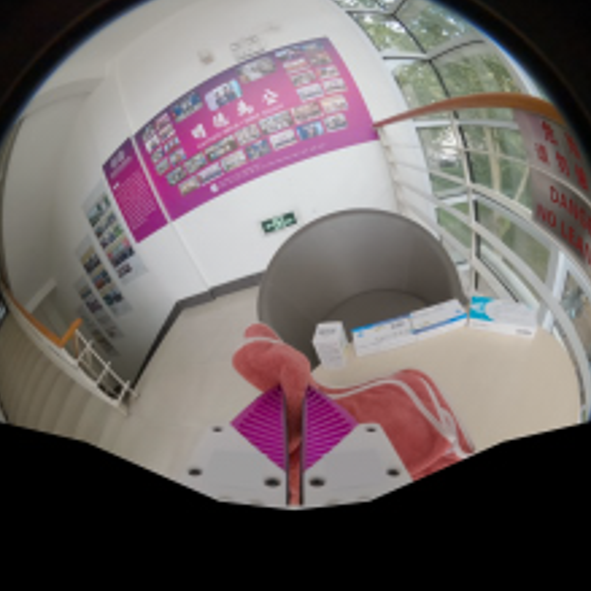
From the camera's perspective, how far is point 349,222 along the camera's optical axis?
95.6cm

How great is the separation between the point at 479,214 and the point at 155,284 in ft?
13.124

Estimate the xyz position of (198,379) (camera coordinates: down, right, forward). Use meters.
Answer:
(0.655, -0.761, 1.662)

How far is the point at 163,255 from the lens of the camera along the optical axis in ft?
8.049

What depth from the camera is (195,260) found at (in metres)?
2.490

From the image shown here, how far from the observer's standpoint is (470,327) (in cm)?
33.0

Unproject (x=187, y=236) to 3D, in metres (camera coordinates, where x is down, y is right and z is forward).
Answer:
(-0.645, -1.169, 2.320)

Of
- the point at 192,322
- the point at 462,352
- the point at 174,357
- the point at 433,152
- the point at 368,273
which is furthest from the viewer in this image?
the point at 192,322

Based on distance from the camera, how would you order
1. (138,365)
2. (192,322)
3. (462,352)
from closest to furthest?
1. (462,352)
2. (192,322)
3. (138,365)

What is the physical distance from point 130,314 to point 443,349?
4.029 m

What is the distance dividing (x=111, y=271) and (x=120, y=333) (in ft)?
4.810

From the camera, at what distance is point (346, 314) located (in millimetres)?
967

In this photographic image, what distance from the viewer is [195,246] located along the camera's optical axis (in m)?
2.392

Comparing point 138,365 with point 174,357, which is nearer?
point 174,357

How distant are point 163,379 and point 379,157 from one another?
9.009ft

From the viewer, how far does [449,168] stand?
1.599m

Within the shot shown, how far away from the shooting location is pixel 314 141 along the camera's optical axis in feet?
5.532

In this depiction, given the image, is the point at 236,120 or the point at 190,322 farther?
the point at 190,322

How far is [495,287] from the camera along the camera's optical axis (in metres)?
0.648

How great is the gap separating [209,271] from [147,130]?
1829 millimetres

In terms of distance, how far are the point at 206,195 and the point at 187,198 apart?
0.221 meters

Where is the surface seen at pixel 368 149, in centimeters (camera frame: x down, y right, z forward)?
(-124.5, 62.4, 167.0)
